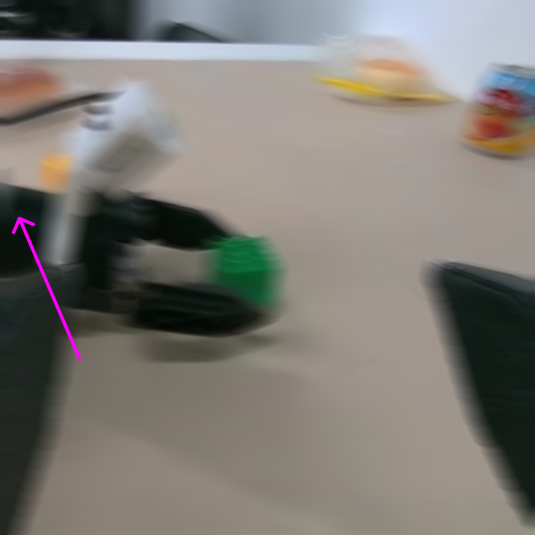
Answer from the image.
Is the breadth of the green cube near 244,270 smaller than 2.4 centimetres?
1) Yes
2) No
2

